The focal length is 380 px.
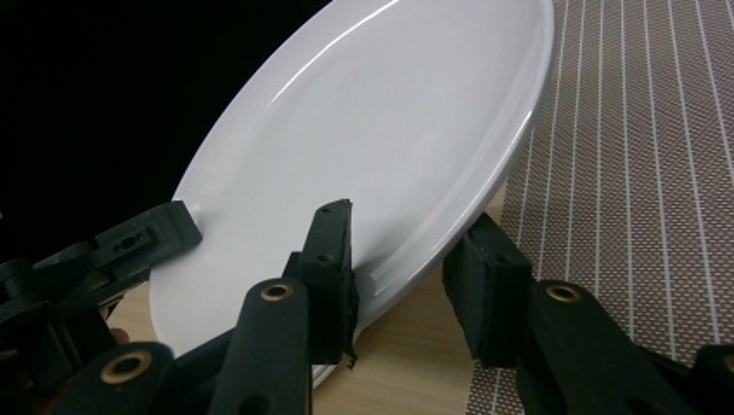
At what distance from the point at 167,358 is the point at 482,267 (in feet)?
0.18

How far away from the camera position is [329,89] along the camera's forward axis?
20.8cm

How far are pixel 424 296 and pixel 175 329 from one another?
0.435 feet

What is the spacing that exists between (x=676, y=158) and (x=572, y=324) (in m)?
0.18

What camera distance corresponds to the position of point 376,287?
0.09m

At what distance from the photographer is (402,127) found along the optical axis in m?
0.16

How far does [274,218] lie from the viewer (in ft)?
0.61

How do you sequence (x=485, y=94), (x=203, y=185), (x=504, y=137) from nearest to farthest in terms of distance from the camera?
(x=504, y=137) → (x=485, y=94) → (x=203, y=185)

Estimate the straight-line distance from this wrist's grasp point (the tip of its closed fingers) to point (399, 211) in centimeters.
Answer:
1.1

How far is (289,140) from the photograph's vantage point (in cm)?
21.0

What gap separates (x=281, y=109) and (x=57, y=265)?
5.29 inches

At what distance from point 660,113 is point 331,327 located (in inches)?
8.86

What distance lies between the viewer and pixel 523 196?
0.736 feet

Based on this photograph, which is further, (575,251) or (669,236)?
(575,251)

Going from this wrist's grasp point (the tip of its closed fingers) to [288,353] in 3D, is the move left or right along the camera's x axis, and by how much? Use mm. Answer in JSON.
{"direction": "left", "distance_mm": 20}

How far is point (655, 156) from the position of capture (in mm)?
191

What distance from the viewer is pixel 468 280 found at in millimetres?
79

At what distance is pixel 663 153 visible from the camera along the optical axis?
190 millimetres

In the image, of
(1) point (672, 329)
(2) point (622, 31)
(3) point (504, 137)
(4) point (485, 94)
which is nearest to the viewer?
(3) point (504, 137)

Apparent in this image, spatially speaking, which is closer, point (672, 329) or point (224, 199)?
point (672, 329)

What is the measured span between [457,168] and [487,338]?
5.1 centimetres

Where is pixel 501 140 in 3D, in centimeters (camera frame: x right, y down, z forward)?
(3.0, -1.5, 8.4)

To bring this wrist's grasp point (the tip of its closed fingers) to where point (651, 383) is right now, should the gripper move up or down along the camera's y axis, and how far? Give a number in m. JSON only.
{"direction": "down", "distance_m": 0.017}

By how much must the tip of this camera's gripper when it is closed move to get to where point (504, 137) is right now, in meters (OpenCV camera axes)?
(0.022, -0.022, -0.029)

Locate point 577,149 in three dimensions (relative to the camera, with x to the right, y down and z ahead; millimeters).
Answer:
(125, -34, 221)

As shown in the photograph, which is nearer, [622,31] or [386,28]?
[386,28]

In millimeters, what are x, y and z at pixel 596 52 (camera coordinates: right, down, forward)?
(160, -108, 260)
